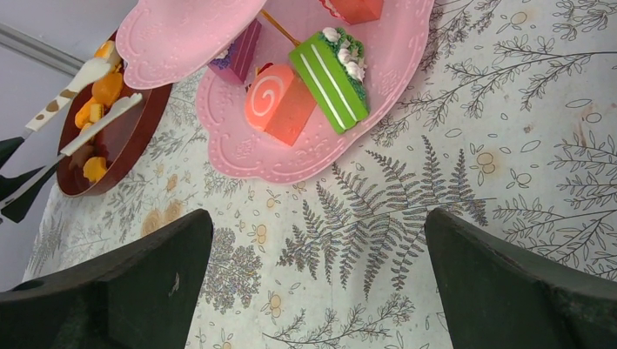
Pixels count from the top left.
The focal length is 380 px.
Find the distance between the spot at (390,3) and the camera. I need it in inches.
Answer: 11.6 inches
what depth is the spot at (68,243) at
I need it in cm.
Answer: 56.2 centimeters
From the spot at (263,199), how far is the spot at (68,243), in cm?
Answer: 40.2 centimeters
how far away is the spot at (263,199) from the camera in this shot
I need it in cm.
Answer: 32.5 centimeters
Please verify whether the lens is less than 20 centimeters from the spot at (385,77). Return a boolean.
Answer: false
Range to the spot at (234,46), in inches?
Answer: 14.5 inches
